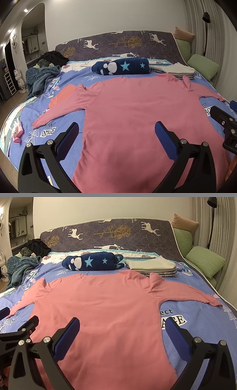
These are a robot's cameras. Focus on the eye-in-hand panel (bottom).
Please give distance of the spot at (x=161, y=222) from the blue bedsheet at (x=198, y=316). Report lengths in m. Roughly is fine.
1.34 m
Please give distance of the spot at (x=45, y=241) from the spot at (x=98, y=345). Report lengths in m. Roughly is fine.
1.62 m
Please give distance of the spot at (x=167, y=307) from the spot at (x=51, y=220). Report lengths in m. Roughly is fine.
1.88 m
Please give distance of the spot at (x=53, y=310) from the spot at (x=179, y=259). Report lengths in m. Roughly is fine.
1.16 m
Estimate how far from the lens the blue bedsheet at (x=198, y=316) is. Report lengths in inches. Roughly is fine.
It's 9 in away.
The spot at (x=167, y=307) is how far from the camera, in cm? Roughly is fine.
It's roughly 28 cm from the lens.
